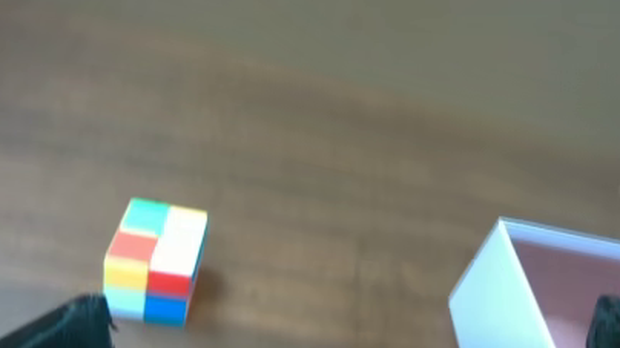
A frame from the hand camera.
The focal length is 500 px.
1. Please report the left/right offset of the cube near [155, 250] from the gripper.
left 11.4 centimeters
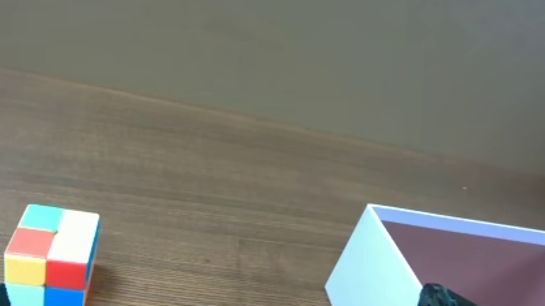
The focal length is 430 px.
2. Please report the left/right offset of the cube near [52, 245] from the gripper.
left 10.0 centimeters
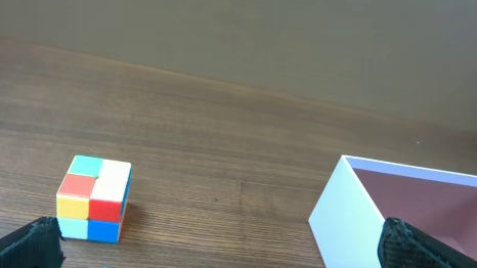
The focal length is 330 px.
3. Please report the left/right offset of the cube near [94, 187] from the gripper.
left 10.0 centimeters
